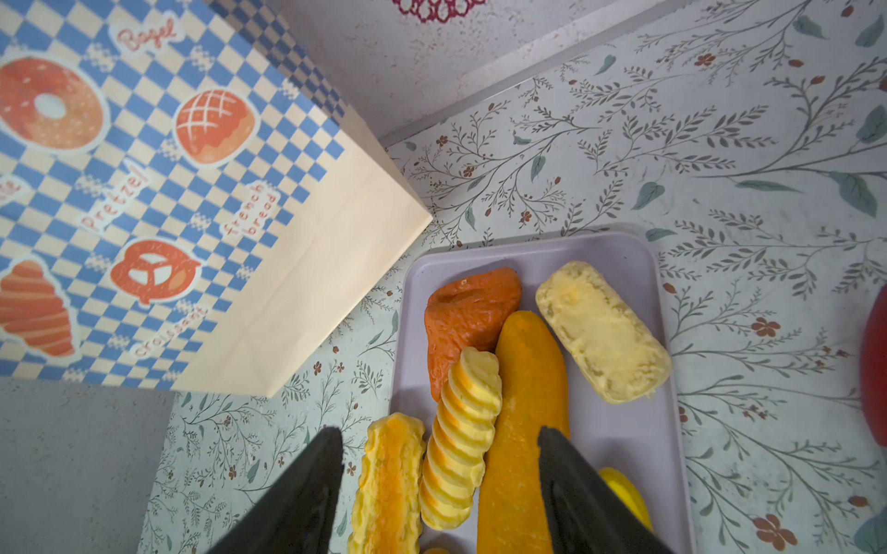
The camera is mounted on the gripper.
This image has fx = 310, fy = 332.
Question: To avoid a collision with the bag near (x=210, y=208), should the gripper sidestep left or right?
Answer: Right.

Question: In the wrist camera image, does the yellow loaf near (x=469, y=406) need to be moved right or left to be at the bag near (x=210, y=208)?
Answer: Left.

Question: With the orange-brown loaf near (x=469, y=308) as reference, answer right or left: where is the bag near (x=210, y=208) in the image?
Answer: Left.

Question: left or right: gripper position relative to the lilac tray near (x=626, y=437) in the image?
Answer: Left.

